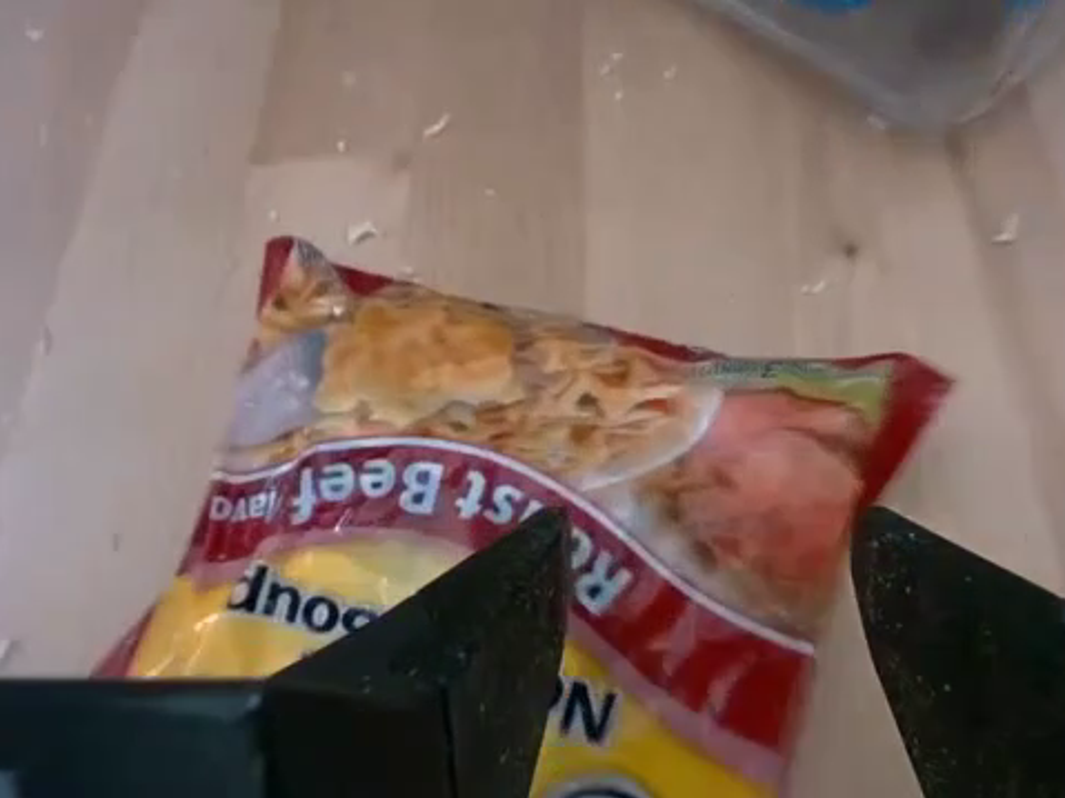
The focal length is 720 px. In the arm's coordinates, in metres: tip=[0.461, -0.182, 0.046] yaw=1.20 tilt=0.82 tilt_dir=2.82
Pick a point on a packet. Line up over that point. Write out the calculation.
Packet: pixel (445, 412)
Going straight down, the gripper lands at: (707, 554)
Gap right in the image ≈ -0.047 m
Gap up in the image ≈ 0.027 m
Image right, in the arm's axes = (cos(yaw), sin(yaw)) = (cos(1.20), sin(1.20)) = (0.362, 0.932)
Image up, in the arm's axes = (-sin(yaw), cos(yaw)) = (-0.932, 0.362)
Move = gap right * image right + gap up * image up = -0.047 * (0.362, 0.932) + 0.027 * (-0.932, 0.362) = (-0.042, -0.034) m
Goal = tip + move = (0.461, -0.182) + (-0.042, -0.034) = (0.419, -0.216) m
Length of the move = sqrt((-0.042)^2 + (-0.034)^2) = 0.054 m
Lined up before moving (within 0.02 m)? 0.054 >= 0.02, so no
